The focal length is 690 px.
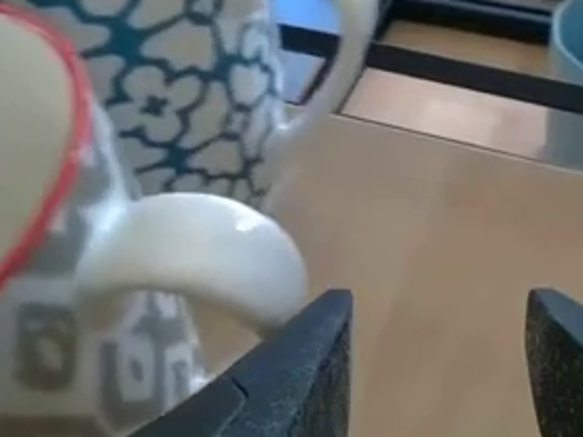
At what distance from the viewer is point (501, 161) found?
21.8 centimetres

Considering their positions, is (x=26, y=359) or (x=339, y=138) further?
(x=339, y=138)

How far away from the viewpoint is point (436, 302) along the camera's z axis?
192mm

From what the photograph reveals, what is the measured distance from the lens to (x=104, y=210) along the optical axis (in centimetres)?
9.8

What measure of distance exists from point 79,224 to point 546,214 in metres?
0.152

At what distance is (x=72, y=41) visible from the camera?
0.443 ft

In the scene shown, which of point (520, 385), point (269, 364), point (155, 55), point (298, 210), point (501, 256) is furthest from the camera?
point (298, 210)

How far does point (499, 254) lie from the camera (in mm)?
197

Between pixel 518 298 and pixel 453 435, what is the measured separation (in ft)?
0.143

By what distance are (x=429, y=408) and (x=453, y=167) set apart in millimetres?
82

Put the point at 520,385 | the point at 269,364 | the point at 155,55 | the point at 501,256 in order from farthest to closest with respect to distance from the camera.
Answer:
the point at 501,256, the point at 520,385, the point at 155,55, the point at 269,364

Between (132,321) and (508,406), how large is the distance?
0.349 ft

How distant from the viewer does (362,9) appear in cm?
14.9

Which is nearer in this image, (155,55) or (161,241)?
(161,241)

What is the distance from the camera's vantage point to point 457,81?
199 millimetres

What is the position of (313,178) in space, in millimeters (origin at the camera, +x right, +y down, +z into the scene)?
(8, -13, 227)

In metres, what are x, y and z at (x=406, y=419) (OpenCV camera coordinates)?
(0.030, 0.051, 0.173)

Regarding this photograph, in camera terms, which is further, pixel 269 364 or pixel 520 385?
pixel 520 385

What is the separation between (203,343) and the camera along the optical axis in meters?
0.196

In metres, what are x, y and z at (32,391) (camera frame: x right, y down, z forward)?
(-0.033, 0.022, 0.094)

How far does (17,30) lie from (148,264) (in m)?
0.046

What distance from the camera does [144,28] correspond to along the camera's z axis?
0.139 meters

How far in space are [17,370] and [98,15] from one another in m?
0.071
